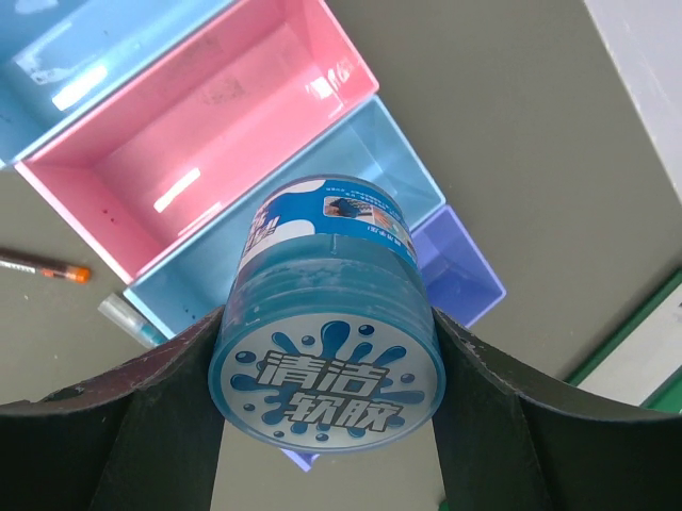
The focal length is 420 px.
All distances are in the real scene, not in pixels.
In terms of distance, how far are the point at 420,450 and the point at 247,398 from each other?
11.40 inches

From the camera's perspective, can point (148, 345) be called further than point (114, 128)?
Yes

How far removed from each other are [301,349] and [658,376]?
342 mm

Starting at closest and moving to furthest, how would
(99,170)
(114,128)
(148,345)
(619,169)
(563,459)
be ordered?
(563,459)
(114,128)
(99,170)
(148,345)
(619,169)

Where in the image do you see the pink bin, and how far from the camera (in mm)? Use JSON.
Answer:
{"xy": [192, 138], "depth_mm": 269}

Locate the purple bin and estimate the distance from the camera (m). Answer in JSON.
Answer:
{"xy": [453, 277], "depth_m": 0.311}

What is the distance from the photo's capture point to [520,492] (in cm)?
7.0

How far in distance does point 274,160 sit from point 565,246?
248 mm

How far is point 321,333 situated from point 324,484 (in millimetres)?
296

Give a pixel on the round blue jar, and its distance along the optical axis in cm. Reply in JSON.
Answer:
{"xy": [325, 319], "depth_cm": 9.5}

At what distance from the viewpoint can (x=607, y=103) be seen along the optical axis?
33.1 cm

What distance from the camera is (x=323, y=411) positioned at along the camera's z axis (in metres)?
0.115

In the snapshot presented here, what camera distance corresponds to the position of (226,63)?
258 millimetres

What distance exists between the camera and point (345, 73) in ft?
0.799

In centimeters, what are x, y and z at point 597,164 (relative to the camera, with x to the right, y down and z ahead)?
(21.0, -7.8, 33.9)

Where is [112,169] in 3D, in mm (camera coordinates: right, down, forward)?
(-145, -57, 263)

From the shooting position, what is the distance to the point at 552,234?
13.49 inches

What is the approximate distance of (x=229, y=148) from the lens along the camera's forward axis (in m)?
0.275

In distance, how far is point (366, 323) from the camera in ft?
0.317

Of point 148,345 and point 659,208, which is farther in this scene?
point 659,208
